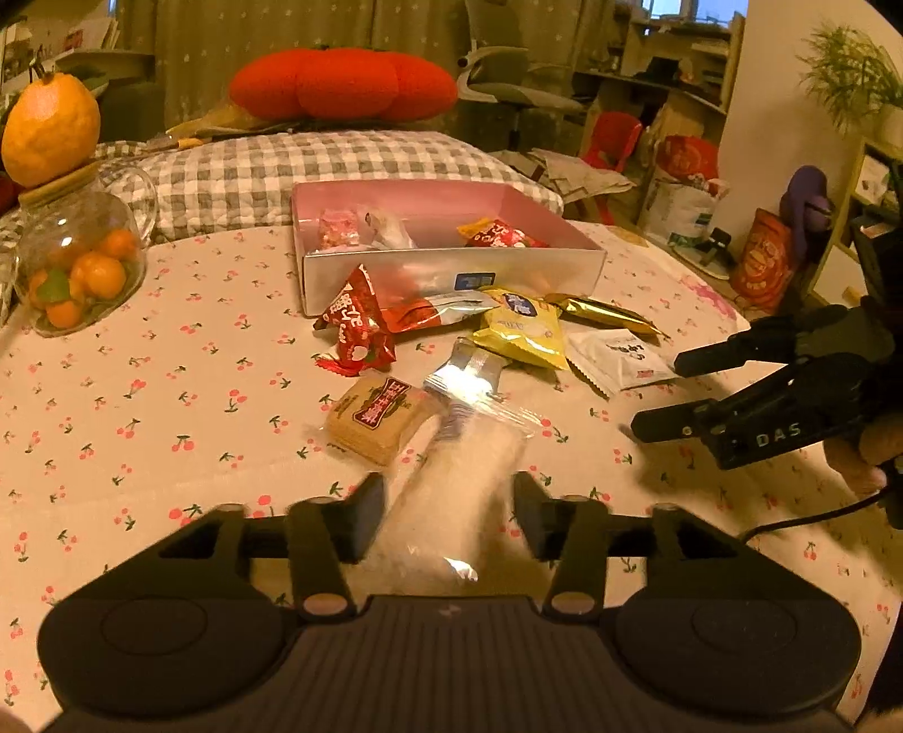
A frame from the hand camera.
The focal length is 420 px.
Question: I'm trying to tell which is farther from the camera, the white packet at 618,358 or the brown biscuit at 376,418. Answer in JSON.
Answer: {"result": "white packet"}

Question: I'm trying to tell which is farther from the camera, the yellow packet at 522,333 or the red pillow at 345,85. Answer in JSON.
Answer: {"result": "red pillow"}

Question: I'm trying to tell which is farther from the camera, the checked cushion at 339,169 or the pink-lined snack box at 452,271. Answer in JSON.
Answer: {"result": "checked cushion"}

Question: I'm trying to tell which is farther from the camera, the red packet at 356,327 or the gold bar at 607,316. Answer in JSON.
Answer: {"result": "gold bar"}

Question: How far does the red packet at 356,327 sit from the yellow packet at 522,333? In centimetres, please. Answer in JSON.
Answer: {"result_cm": 10.1}

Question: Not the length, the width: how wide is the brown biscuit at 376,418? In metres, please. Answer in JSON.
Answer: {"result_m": 0.045}

